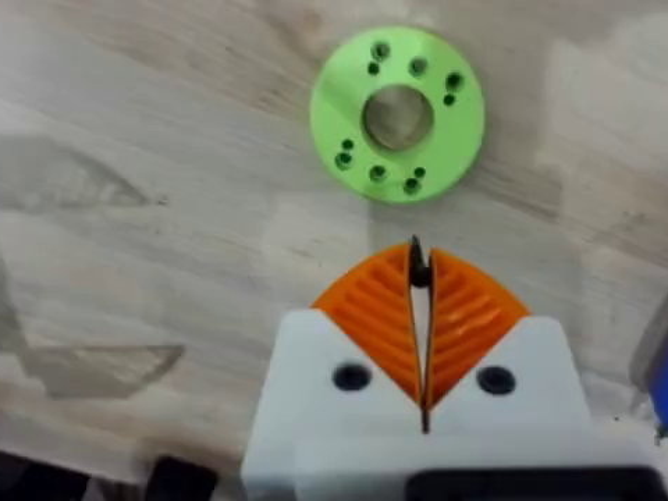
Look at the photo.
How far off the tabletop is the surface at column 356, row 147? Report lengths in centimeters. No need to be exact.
approx. 2 cm

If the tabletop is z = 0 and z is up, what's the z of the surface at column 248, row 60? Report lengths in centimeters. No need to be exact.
approx. 0 cm

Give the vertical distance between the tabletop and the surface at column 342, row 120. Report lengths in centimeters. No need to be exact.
approx. 2 cm

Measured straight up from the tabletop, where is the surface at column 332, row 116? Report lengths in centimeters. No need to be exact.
approx. 2 cm

